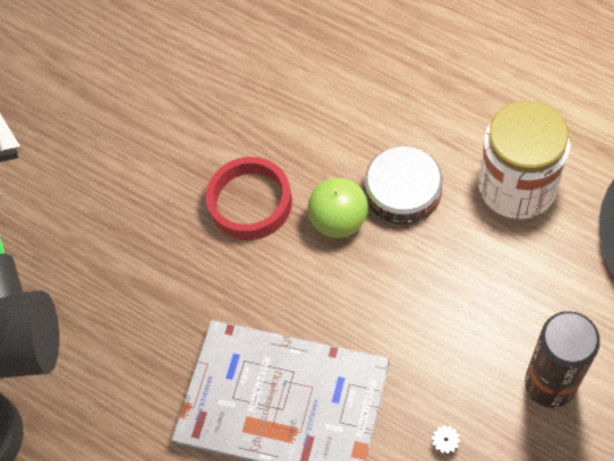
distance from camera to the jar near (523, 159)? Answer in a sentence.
From the lens, the jar near (523, 159) is about 95.7 centimetres away.
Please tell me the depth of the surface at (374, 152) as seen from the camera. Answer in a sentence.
From where the picture was taken, the surface at (374, 152) is about 110.6 centimetres away.
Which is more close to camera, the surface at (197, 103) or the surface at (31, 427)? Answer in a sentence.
Of the surface at (197, 103) and the surface at (31, 427), the camera is closer to the surface at (31, 427).
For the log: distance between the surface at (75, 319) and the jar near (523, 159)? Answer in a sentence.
The distance separating the surface at (75, 319) and the jar near (523, 159) is roughly 49.6 centimetres.
